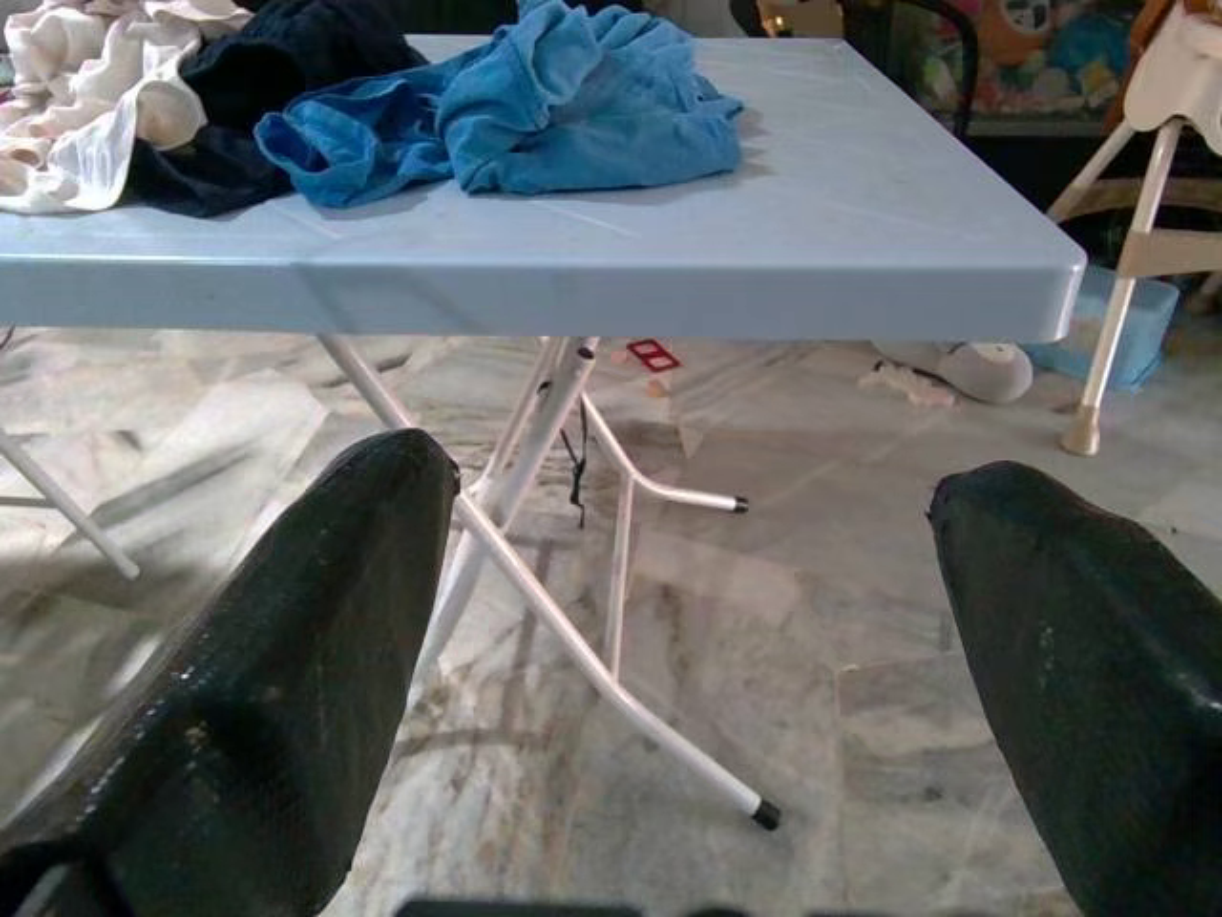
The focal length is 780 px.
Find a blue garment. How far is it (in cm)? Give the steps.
Position in the image: (579, 100)
Opposite edges: (268, 115), (710, 85)
Apparent span = √((710 − 268)² + (115 − 85)²) = 443 px
True span ≈ 26.4 cm
Depth = focal length × true span / apparent span = 780 × 26.4 / 443 = 46.5 cm
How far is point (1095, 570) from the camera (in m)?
0.070
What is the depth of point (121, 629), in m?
1.183
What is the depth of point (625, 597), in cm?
119.8
